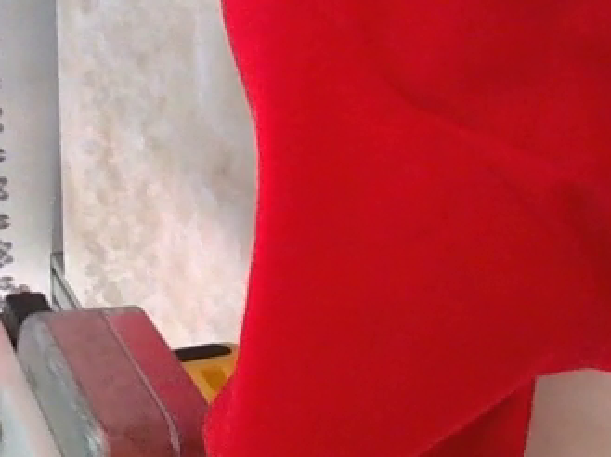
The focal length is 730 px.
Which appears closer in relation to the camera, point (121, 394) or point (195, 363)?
point (121, 394)

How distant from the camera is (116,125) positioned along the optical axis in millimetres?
428

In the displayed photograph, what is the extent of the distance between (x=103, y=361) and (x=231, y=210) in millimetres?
187

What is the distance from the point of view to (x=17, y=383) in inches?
4.96

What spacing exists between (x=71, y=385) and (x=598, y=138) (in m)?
0.103

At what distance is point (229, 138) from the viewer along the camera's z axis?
0.995 feet

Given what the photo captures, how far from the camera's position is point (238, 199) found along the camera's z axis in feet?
0.997

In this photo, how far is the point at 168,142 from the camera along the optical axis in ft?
1.190

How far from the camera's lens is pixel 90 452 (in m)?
0.113

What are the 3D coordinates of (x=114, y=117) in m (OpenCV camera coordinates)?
(-0.114, -0.066, 0.429)

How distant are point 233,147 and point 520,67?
6.74 inches

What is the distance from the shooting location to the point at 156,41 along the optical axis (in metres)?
0.357

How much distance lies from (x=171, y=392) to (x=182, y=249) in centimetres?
24.1

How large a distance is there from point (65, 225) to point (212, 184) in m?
0.285

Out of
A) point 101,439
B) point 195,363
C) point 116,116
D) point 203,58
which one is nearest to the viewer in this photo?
point 101,439

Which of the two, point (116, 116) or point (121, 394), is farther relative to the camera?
point (116, 116)

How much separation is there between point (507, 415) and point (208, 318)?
0.195 m

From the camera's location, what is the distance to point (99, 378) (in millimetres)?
122

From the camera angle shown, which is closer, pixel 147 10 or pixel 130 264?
pixel 147 10

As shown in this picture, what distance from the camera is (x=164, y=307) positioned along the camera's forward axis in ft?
1.312

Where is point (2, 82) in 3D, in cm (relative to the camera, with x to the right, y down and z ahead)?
(-23.5, -11.3, 55.2)

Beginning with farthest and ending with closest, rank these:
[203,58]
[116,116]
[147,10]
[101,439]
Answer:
[116,116], [147,10], [203,58], [101,439]

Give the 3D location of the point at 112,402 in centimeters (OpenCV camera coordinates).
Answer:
(-3.2, 2.9, 11.8)
